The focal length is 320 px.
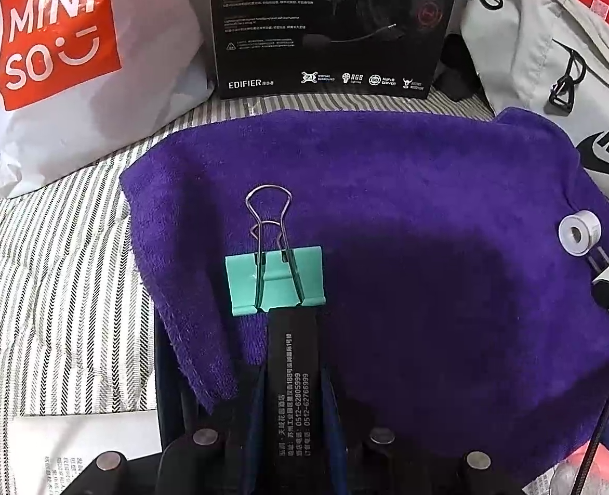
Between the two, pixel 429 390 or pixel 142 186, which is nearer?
pixel 429 390

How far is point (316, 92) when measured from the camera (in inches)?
10.90

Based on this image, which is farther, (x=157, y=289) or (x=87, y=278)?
(x=87, y=278)

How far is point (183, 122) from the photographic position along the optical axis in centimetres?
24.2

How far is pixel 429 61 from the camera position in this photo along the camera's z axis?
0.849 feet

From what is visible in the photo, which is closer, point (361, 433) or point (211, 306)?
point (361, 433)

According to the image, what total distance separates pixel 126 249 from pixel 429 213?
179 millimetres

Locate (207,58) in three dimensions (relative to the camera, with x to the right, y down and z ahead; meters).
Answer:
(-0.081, -0.169, 0.235)

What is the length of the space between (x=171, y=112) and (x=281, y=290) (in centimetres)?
19.0

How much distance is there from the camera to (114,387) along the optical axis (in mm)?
118

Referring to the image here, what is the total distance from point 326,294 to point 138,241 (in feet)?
0.283

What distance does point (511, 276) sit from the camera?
159mm

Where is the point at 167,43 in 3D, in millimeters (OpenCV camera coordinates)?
(-93, -150, 179)

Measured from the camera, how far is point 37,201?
18.9cm

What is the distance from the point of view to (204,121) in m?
0.242

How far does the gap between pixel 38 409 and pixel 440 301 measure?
213 mm

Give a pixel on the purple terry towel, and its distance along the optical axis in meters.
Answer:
(427,272), 0.156 meters

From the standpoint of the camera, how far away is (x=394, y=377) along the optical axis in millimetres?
122
